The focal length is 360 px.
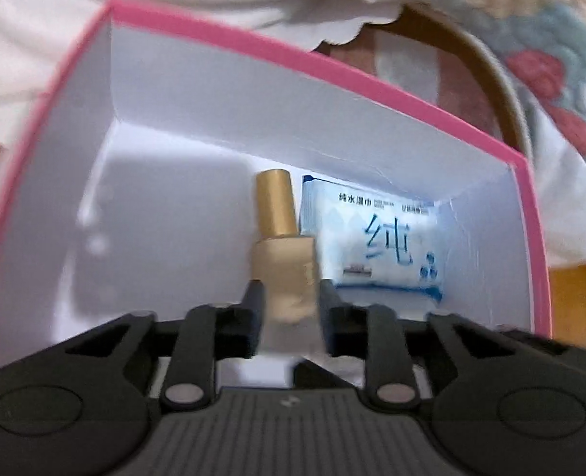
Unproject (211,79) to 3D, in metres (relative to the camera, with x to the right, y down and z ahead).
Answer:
(-0.044, -0.085, 0.179)

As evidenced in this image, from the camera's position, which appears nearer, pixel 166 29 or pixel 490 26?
pixel 166 29

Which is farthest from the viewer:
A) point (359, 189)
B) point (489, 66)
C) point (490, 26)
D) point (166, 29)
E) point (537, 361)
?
point (359, 189)

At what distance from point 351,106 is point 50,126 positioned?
6.10 inches

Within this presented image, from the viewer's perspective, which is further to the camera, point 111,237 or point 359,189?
point 359,189

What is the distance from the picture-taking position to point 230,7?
21.8cm

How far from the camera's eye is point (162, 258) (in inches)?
8.32

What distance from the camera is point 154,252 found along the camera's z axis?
0.690 feet

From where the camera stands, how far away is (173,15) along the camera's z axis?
0.457ft

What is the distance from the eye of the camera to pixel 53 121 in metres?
0.117

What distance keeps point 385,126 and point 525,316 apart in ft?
0.506

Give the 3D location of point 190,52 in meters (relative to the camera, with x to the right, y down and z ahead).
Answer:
(-0.052, -0.093, 0.161)

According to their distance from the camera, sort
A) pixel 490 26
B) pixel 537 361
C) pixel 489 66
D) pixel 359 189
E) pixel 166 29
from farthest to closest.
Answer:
pixel 359 189 → pixel 489 66 → pixel 490 26 → pixel 166 29 → pixel 537 361

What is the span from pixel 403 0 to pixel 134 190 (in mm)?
219

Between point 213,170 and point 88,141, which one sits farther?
point 213,170

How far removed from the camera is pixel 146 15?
5.40 inches

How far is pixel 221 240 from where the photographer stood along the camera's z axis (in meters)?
0.229

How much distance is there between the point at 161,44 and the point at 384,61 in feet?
0.653

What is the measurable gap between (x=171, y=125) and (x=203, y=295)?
11.2 centimetres

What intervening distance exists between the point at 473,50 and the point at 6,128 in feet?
1.078

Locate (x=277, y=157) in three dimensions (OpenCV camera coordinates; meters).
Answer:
(-0.011, -0.057, 0.252)

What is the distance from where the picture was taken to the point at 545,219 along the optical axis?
0.879 ft

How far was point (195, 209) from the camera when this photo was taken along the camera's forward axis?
0.227 metres
